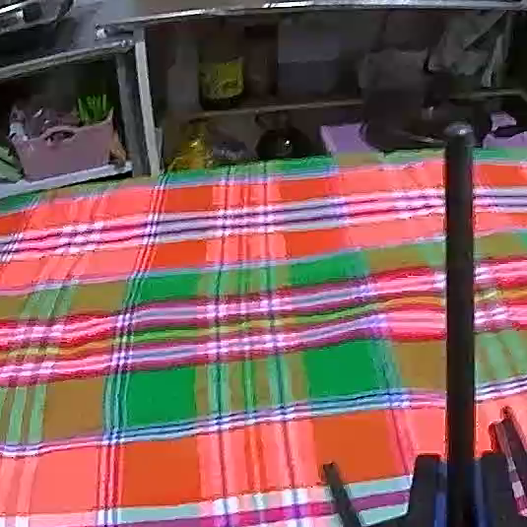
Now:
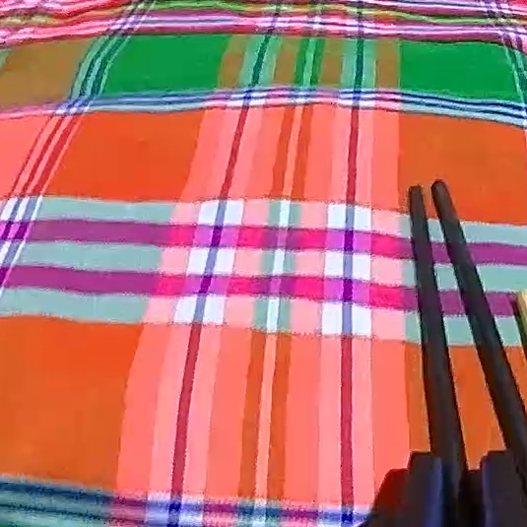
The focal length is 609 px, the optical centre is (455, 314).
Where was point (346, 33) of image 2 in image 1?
[266, 352]
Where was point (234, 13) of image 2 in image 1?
[190, 341]
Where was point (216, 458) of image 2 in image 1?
out of view
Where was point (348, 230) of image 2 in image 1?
[295, 504]
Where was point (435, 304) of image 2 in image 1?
out of view
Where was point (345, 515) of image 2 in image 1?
out of view
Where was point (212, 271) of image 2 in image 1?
out of view
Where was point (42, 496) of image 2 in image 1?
out of view
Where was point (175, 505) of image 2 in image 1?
out of view
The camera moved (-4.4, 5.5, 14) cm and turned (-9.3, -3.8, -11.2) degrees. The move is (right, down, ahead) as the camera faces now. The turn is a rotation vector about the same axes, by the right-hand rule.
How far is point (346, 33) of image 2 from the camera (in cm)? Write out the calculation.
Match in image 1: (266, 352)
Lens distortion: too large to triangulate
Estimated depth ≈ 21.9 cm
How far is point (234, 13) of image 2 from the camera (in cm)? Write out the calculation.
Match in image 1: (190, 341)
Lens distortion: too large to triangulate
Estimated depth ≈ 22.1 cm
